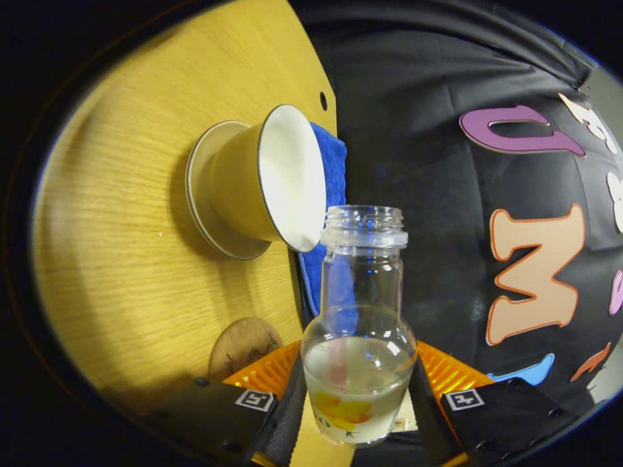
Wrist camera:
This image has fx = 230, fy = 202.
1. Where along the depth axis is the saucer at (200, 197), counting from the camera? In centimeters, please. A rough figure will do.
Roughly 14 cm from the viewpoint.
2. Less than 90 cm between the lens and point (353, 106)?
Yes
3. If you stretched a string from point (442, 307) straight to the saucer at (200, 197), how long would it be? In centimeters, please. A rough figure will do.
Close to 50 cm.
